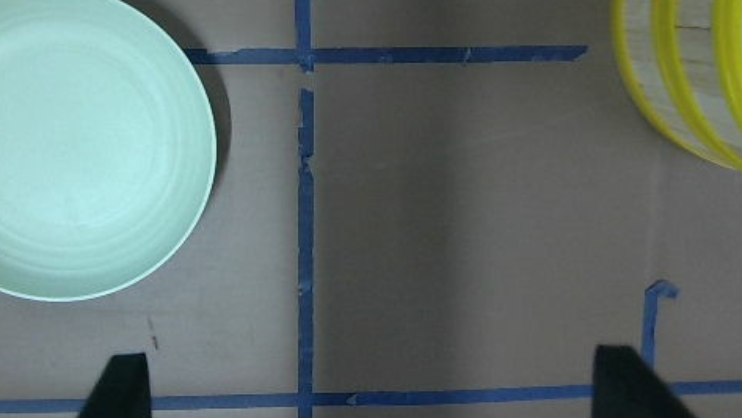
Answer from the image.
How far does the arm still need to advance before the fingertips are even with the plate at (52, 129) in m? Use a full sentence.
Counting only the direction the gripper points, the plate is ahead of the jaw tips by 0.31 m.
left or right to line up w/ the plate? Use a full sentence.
To center on the plate, the arm must translate left.
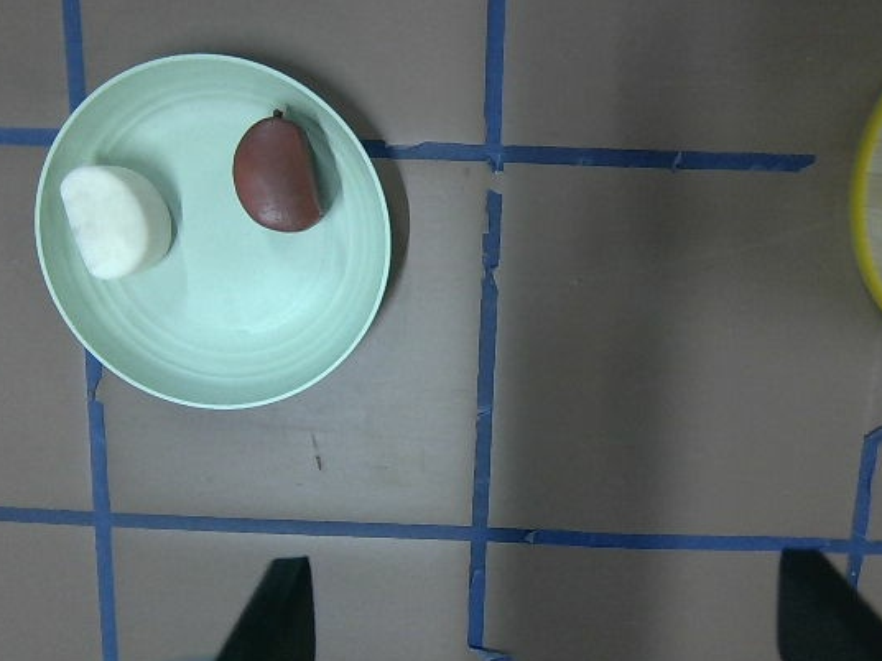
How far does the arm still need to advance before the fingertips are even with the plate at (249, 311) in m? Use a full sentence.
Counting only the direction the gripper points, the plate is ahead of the jaw tips by 0.30 m.
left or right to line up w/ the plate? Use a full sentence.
To center on the plate, the arm must translate left.
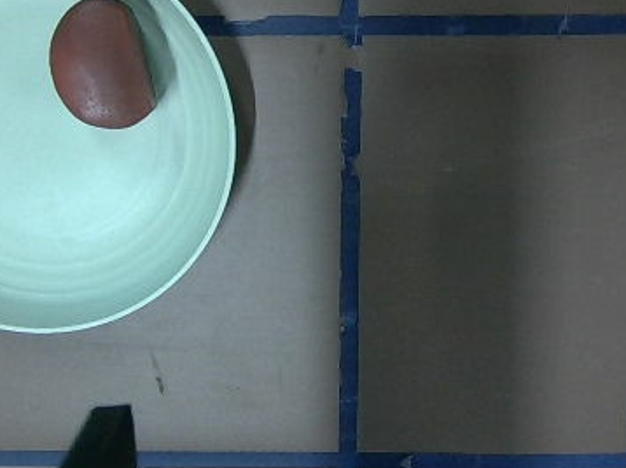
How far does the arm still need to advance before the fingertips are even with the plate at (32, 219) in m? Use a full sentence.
Counting only the direction the gripper points, the plate at (32, 219) is ahead of the jaw tips by 0.26 m.
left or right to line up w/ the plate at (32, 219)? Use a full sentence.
To center on the plate at (32, 219), the arm must translate left.
